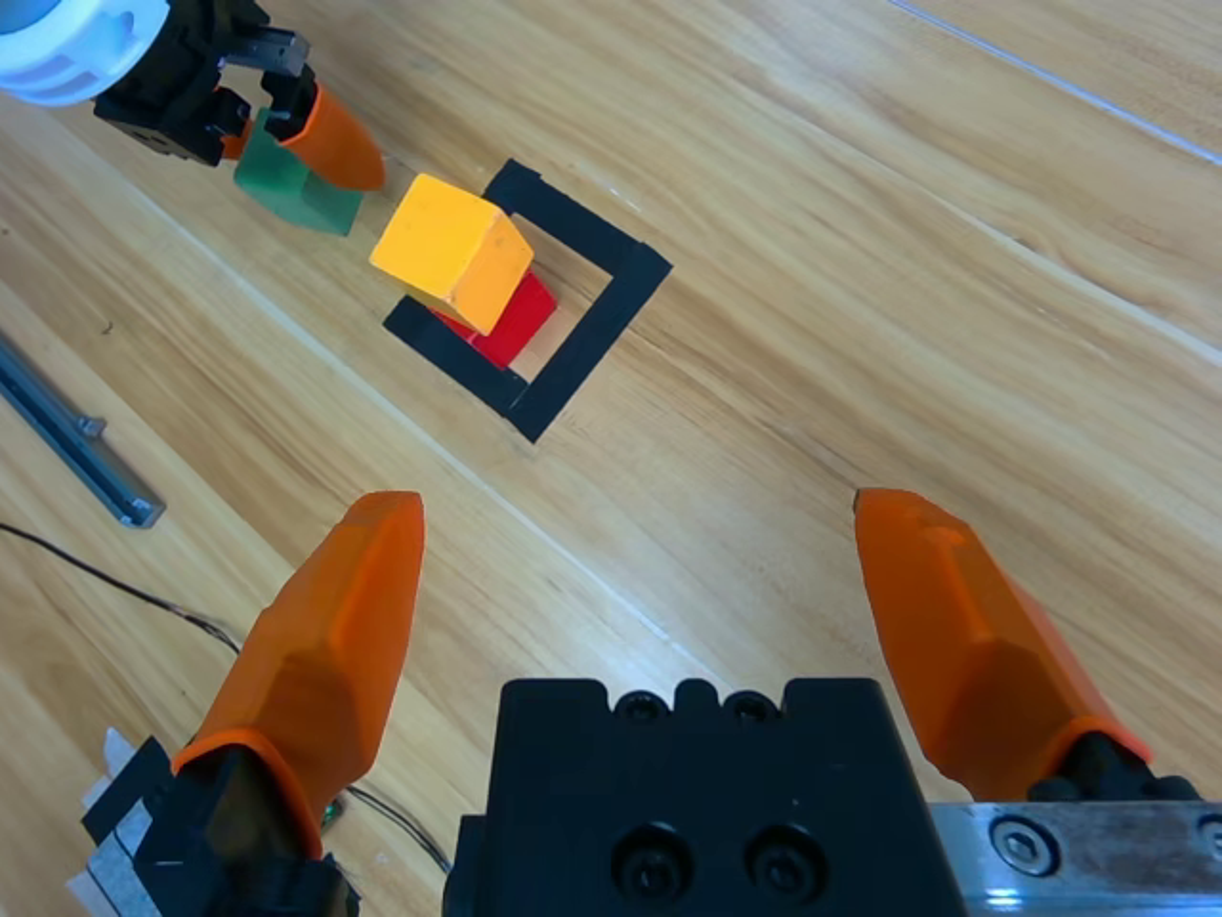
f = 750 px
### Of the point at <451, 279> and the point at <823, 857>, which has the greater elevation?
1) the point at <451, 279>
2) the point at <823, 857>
2)

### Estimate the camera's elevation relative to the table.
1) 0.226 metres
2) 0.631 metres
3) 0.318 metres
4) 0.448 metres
3)

